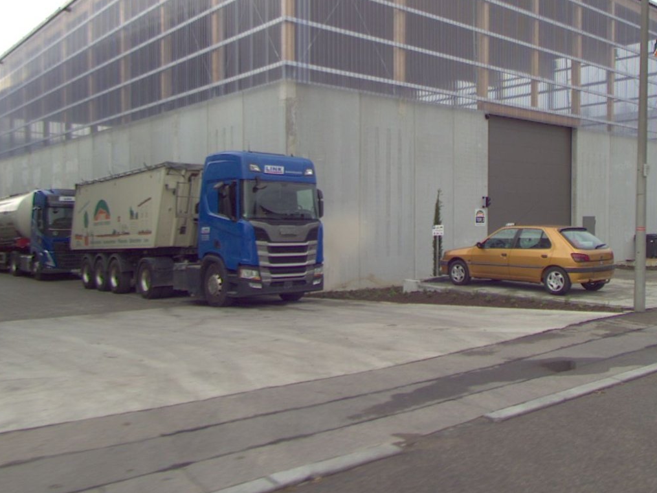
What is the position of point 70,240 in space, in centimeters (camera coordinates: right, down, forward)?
(-921, -24, 2367)

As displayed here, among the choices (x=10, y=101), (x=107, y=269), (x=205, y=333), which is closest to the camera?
(x=205, y=333)

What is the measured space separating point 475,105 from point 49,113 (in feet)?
80.3

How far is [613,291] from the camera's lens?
13124 mm

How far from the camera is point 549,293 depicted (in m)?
12.6

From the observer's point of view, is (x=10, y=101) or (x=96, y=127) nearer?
(x=96, y=127)

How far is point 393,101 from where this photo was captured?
810 inches

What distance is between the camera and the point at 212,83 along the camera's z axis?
21.3 meters

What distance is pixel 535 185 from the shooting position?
26.1 meters

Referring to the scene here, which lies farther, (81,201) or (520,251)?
(81,201)

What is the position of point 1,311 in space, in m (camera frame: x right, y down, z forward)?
(-7.71, 1.47, 15.81)

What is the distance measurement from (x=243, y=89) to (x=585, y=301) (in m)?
12.4

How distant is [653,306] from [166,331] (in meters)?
8.15

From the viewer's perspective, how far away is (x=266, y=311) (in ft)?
43.5

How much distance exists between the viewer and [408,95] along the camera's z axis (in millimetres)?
20904

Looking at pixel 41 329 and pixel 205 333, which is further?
pixel 41 329

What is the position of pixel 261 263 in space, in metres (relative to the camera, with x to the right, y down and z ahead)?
(-1.51, 0.36, 14.81)

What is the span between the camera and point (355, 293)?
17197 mm

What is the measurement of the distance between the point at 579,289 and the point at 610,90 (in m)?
19.2

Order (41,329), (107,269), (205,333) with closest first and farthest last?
(205,333), (41,329), (107,269)

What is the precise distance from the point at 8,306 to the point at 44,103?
78.7ft

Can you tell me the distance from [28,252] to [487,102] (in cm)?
2105

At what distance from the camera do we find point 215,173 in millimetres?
15538
